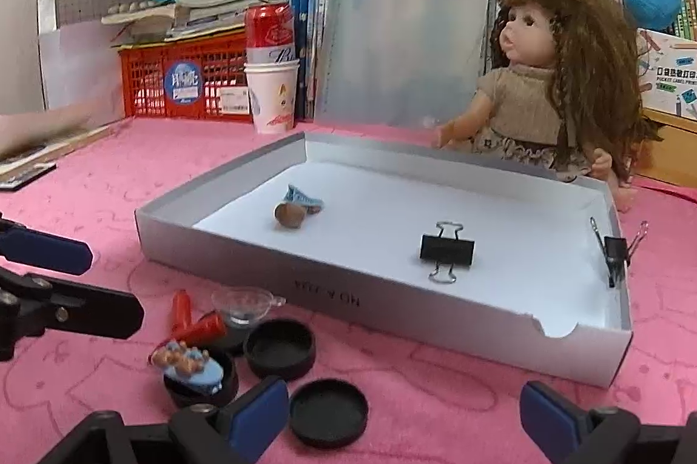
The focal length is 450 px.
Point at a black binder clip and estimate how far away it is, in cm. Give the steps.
Location: (438, 249)
Edge pixels: (420, 250), (472, 255)
Apparent size = √((472 − 420)² + (255 − 250)²) = 52 px
Physical size ≈ 3.3 cm
Distance = focal length × physical size / apparent size = 450 × 3.3 / 52 = 28.6 cm
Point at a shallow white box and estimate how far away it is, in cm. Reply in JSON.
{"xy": [388, 192], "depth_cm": 38.7}
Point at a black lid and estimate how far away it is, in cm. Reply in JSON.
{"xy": [280, 348], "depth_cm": 20.5}
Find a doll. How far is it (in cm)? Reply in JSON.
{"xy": [560, 102], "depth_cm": 40.5}
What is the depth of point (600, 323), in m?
0.24
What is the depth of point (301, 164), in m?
0.44
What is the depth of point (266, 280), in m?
0.24
